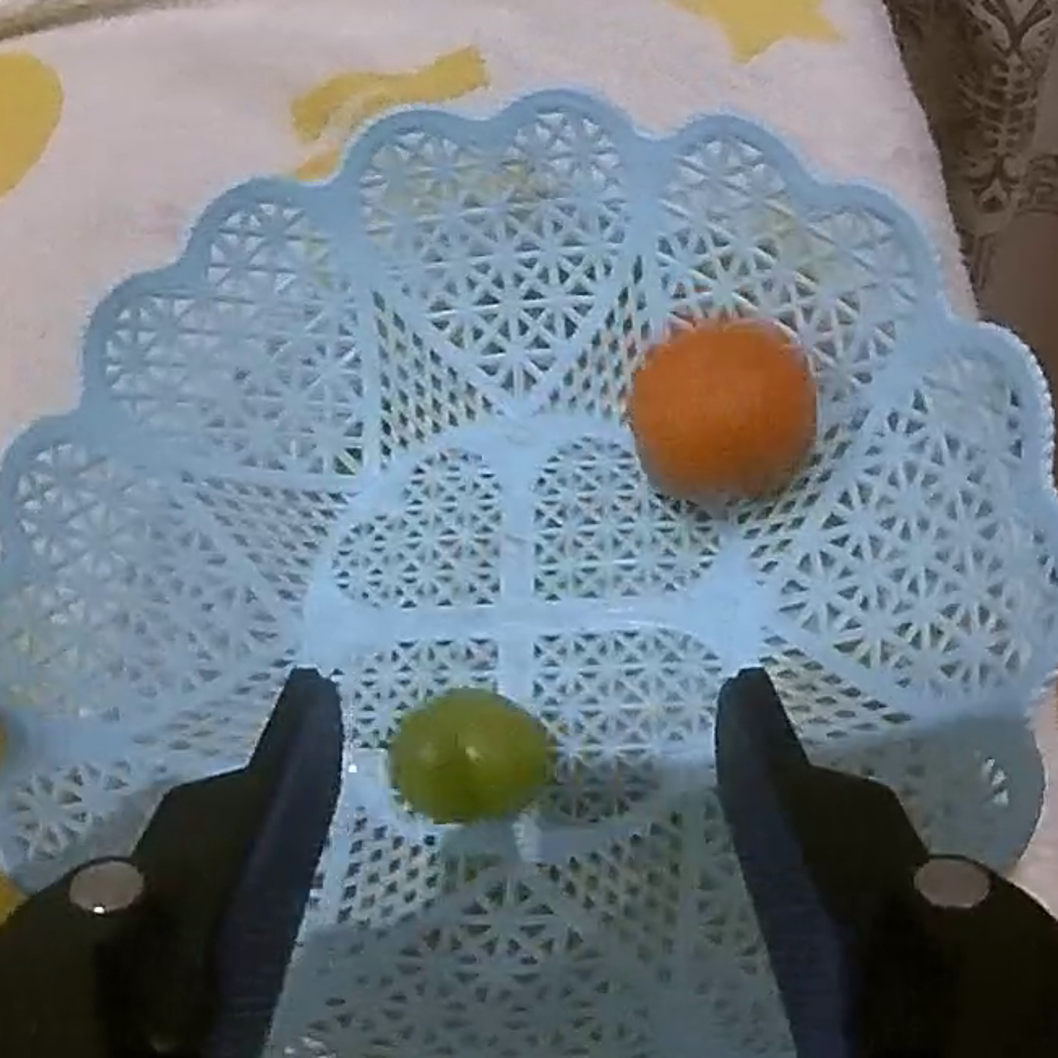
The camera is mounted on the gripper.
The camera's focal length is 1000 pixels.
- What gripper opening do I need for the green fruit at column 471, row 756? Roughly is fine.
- approximately 3 centimetres
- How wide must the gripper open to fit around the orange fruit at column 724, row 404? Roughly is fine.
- approximately 4 centimetres
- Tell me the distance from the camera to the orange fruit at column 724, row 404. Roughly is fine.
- approximately 19 centimetres
